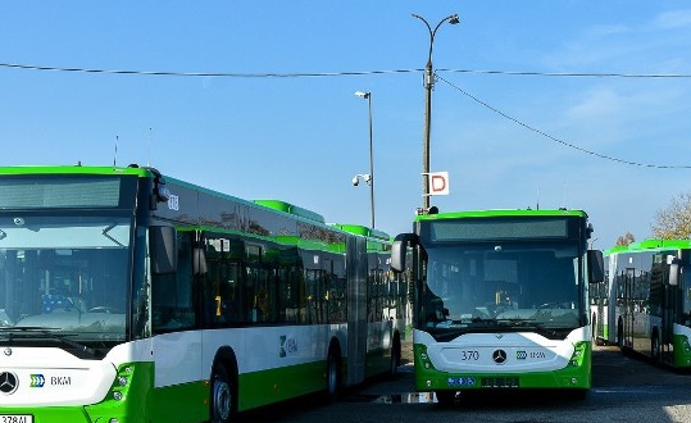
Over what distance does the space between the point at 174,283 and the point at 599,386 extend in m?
12.2

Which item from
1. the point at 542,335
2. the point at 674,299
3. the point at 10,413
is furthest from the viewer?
the point at 674,299

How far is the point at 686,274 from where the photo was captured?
26.1m

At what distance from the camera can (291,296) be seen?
17566mm

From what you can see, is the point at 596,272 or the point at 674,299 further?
the point at 674,299

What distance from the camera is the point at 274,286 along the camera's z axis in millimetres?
16735

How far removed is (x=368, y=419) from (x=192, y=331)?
4.52 m

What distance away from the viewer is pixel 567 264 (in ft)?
59.2

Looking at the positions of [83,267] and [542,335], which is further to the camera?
[542,335]

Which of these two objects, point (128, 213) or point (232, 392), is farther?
point (232, 392)

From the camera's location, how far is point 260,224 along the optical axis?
1644cm

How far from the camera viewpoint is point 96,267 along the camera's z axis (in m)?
12.1

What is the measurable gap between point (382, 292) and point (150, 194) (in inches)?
484

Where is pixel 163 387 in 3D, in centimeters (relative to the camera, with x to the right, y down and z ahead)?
(-179, 174, 1256)

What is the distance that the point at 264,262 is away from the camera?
16.3m

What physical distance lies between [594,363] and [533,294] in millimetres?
13304

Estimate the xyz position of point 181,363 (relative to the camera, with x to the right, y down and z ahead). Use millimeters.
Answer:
(-1685, 1563, 13103)

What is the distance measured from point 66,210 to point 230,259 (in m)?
2.92

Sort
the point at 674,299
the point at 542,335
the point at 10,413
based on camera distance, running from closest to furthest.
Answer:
the point at 10,413 < the point at 542,335 < the point at 674,299

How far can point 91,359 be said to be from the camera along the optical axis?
1195 cm

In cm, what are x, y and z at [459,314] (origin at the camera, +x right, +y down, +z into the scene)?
(162, 147, 1794)

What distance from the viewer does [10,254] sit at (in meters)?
12.2

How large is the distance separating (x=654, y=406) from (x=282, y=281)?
5927 millimetres
